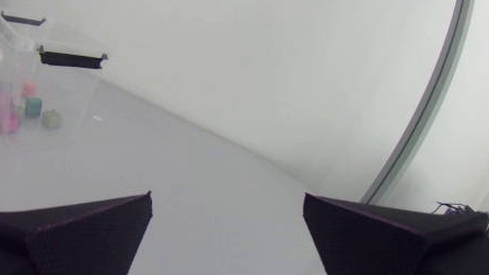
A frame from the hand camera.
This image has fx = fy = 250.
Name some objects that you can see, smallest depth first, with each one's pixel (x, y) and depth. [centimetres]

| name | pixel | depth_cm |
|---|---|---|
| pink toy | [28, 90] | 25.4 |
| teal cube | [33, 106] | 27.8 |
| teal cube | [51, 119] | 32.4 |

